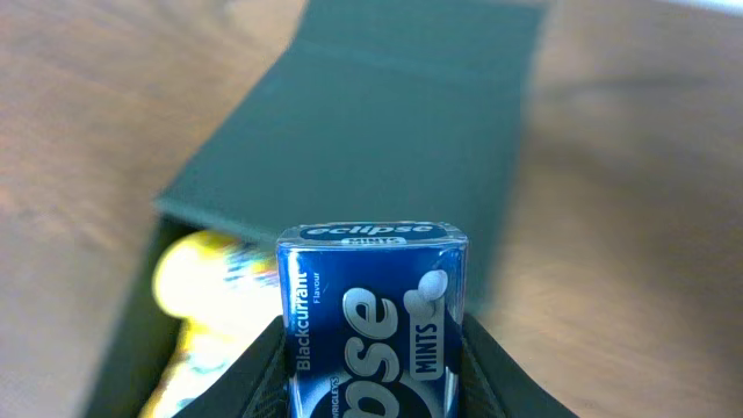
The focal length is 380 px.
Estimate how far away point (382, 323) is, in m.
0.075
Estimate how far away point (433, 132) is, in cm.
29.0
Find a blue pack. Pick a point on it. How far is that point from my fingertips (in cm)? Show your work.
Where the fingertips would meet: pixel (367, 345), depth ≈ 9.5 cm
Blue pack: pixel (373, 274), depth ≈ 7.3 cm
Forward = object depth - fingertip depth = 7.3 - 9.5 = -2.2 cm
Right of the fingertips ≈ 0.1 cm
Down from the fingertips ≈ -2.2 cm
Distance = sqrt(forward^2 + right^2 + down^2) = sqrt((-2.2)^2 + 0.1^2 + (-2.2)^2) = 3.1 cm
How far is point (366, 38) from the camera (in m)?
0.317
